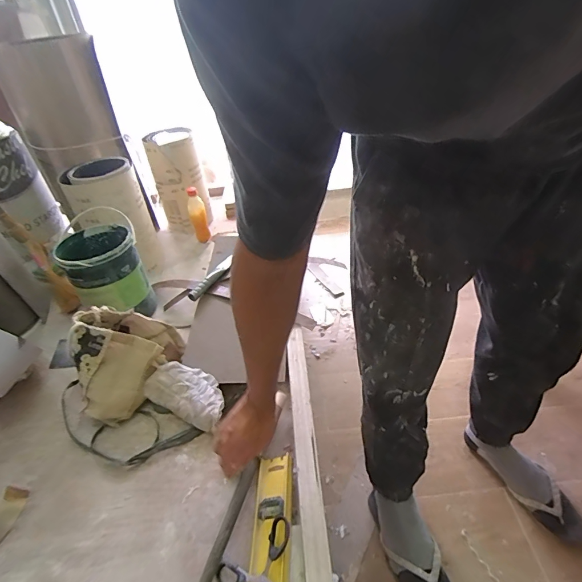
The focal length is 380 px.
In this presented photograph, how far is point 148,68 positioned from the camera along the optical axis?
115.7 centimetres

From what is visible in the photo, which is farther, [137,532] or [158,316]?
[158,316]

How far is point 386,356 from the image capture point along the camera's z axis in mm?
570

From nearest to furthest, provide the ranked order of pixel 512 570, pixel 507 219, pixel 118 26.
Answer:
pixel 507 219
pixel 512 570
pixel 118 26

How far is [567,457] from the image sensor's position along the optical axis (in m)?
0.932

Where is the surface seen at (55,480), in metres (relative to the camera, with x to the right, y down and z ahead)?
(-0.397, 0.319, 0.642)

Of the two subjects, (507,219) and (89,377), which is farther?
(89,377)

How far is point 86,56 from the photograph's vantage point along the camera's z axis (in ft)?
3.470

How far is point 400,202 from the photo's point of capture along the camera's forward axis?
0.470m

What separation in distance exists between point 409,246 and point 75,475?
0.660m

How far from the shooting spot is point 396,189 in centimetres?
46.4

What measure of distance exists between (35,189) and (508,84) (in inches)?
51.13

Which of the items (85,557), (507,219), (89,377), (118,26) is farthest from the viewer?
(118,26)

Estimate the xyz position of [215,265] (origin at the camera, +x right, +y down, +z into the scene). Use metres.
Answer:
(-0.196, -0.068, 0.993)

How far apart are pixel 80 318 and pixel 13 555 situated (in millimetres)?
364

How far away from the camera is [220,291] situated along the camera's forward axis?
0.914m

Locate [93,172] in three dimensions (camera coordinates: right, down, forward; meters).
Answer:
(-0.496, -0.300, 0.960)

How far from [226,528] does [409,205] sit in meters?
0.519

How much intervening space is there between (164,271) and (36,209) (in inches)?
17.60

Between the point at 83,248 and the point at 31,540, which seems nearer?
the point at 31,540

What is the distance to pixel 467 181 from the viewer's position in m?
0.455

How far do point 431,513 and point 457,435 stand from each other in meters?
0.220

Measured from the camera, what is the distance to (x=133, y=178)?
38.80 inches
